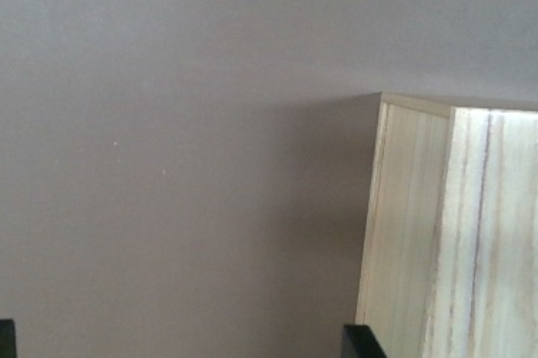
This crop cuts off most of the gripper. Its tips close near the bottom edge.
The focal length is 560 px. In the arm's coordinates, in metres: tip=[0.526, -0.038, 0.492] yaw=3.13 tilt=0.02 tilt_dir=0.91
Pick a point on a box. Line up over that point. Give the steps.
Box: at (524, 256)
Going straight down, the gripper lands at: (212, 154)
Offset right in the image ≈ 0.261 m
Offset up in the image ≈ -0.063 m
Image right, in the arm's axes = (cos(yaw), sin(yaw)) = (cos(3.13), sin(3.13)) = (-1.000, 0.012)
Image up, in the arm's axes = (-sin(yaw), cos(yaw)) = (-0.012, -1.000)
Move = offset right · image right + offset up · image up = 0.261 · (-1.000, 0.012) + (-0.063) · (-0.012, -1.000) = (-0.260, 0.066) m
New position = tip + move = (0.526, -0.038) + (-0.260, 0.066) = (0.266, 0.028) m
Distance to move = √((-0.260)² + 0.066²) = 0.268 m
Already lined up (within 0.02 m)? 0.268 ≥ 0.02, so no
